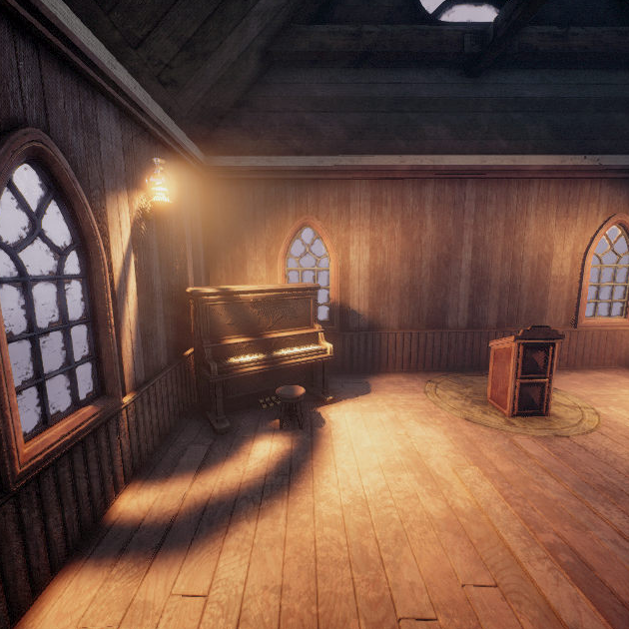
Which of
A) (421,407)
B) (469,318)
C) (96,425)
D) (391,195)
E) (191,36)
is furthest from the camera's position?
(469,318)

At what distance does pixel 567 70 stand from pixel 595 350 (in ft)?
17.6

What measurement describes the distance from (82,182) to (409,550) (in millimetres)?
3978

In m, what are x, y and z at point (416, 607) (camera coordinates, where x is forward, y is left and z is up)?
(2.05, -0.66, -1.89)

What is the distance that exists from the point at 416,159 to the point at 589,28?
127 inches

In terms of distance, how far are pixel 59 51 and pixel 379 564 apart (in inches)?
175

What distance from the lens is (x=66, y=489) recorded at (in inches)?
94.2

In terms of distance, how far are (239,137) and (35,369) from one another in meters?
5.16

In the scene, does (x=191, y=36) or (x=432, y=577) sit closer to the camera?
(x=432, y=577)

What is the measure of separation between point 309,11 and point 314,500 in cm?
711

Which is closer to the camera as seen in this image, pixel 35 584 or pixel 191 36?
pixel 35 584

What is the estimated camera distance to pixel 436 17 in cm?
563

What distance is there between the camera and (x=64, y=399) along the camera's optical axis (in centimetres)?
748

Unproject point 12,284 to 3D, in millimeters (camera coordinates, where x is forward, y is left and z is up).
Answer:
(33052, 31300, 3143)

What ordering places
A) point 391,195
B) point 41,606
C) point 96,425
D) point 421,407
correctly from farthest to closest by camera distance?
1. point 391,195
2. point 421,407
3. point 96,425
4. point 41,606

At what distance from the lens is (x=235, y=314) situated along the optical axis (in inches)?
181

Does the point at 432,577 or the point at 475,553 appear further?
the point at 475,553

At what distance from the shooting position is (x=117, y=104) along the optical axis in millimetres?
3125

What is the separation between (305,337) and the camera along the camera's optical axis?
5092 mm

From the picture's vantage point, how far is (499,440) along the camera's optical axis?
13.0 feet

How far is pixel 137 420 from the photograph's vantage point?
341 centimetres

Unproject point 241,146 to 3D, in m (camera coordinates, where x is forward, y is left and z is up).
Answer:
(5.88, 1.35, 3.09)

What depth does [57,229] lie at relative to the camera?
38.3 metres
